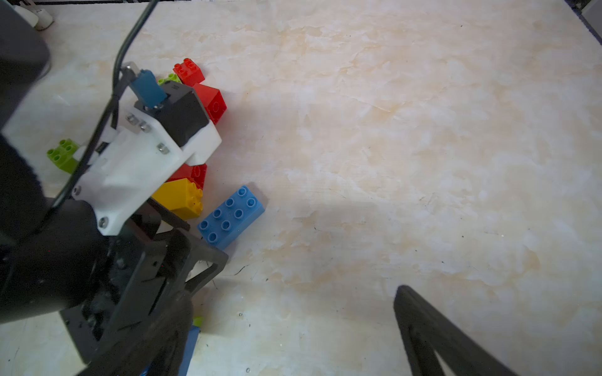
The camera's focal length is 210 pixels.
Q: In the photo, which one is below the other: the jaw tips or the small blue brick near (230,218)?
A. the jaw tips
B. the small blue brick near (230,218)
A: A
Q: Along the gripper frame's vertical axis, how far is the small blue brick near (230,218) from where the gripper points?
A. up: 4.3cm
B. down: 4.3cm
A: B
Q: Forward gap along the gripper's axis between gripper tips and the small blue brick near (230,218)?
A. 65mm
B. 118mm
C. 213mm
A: B
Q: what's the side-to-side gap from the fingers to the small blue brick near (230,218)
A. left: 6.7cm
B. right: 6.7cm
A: A
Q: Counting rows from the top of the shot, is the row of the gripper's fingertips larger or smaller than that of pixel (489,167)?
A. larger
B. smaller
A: A
